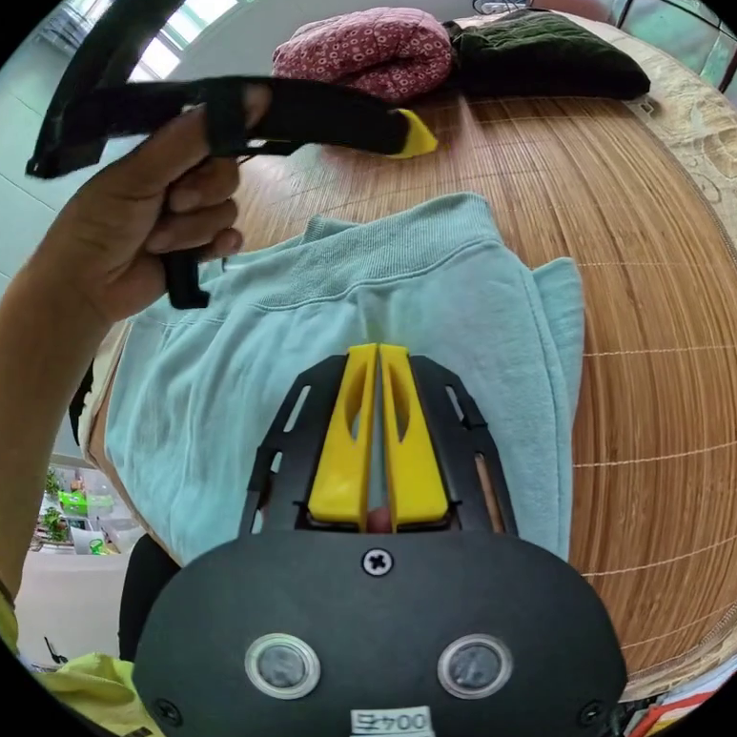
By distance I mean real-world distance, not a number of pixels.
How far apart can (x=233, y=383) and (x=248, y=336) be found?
4.8cm

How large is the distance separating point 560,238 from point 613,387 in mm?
123

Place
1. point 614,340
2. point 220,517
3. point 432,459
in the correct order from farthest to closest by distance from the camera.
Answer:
point 220,517 → point 614,340 → point 432,459

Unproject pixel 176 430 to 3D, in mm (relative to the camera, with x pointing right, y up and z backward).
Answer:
(-224, -73, -260)

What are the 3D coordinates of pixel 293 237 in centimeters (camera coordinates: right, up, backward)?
(-9.0, 15.2, -28.3)

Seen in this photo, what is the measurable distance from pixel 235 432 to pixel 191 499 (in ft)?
0.334

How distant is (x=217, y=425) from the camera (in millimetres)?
227

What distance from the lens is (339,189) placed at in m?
0.300

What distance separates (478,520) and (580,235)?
228 millimetres

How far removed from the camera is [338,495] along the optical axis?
0.065m

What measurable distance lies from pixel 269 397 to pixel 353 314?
95 millimetres

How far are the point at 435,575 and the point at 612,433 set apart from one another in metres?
0.163

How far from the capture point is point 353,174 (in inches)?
11.76

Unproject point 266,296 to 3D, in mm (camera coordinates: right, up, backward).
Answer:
(-105, 74, -256)

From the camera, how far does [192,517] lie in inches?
8.25

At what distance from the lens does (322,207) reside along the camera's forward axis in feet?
0.990

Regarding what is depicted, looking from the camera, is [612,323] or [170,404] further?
[170,404]

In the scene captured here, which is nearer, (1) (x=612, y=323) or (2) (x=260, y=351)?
(1) (x=612, y=323)

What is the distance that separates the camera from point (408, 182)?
0.823 feet

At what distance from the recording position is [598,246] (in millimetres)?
148

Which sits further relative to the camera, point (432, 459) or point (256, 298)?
point (256, 298)

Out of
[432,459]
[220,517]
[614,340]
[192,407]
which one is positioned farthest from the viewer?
[192,407]

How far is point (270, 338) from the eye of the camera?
23.1 cm
